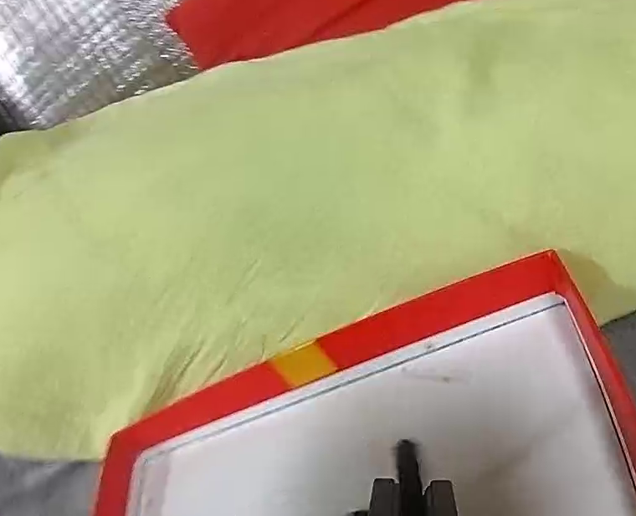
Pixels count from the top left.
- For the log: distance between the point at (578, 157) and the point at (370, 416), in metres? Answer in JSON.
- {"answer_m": 0.138}
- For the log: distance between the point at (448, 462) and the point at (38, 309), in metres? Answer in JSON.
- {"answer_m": 0.238}
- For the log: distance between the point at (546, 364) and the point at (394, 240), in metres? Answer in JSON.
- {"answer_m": 0.080}
